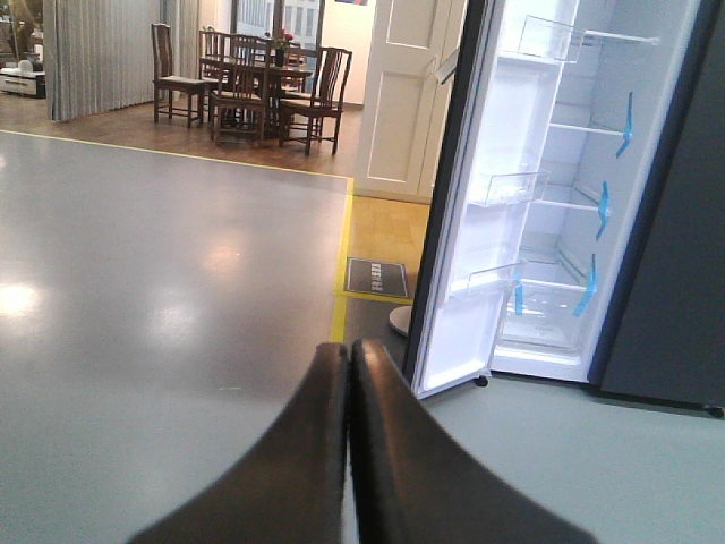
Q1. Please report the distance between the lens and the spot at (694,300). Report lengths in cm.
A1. The camera is 174.7 centimetres from the spot at (694,300).

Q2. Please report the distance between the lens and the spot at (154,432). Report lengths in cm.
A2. The camera is 146.5 centimetres from the spot at (154,432).

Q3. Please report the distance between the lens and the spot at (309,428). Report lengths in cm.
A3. The camera is 8.2 centimetres from the spot at (309,428).

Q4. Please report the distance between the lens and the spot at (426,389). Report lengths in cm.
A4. The camera is 164.7 centimetres from the spot at (426,389).

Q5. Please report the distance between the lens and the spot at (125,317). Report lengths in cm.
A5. The camera is 201.7 centimetres from the spot at (125,317).

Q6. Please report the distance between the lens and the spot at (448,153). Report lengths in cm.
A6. The camera is 141.6 centimetres from the spot at (448,153).

